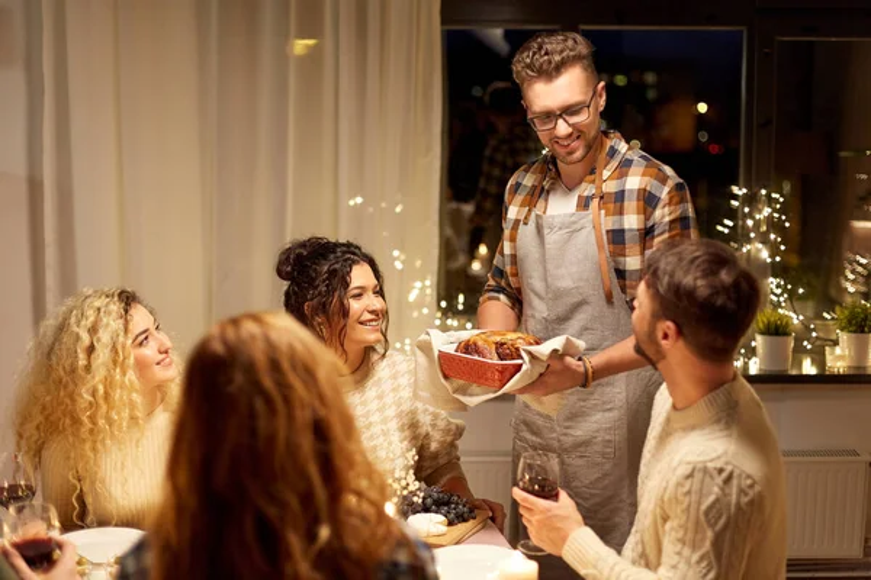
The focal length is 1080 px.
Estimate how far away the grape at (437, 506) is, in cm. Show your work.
Edge pixels: (400, 499), (475, 511)
True size ≈ 16.8 cm
Size in pixels = √((475 − 400)² + (511 − 499)²) = 76 px
Distance = focal length × true size / size in pixels = 1080 × 16.8 / 76 = 238.7 cm
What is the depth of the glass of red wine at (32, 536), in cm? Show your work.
Edge pixels: (32, 500), (32, 570)
True size ≈ 12.4 cm
Size in pixels = 570 − 500 = 70 px
Distance = focal length × true size / size in pixels = 1080 × 12.4 / 70 = 191.3 cm
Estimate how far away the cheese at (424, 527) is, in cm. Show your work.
Edge pixels: (409, 526), (447, 520)
True size ≈ 8.3 cm
Size in pixels = √((447 − 409)² + (526 − 520)²) = 38 px
Distance = focal length × true size / size in pixels = 1080 × 8.3 / 38 = 235.9 cm
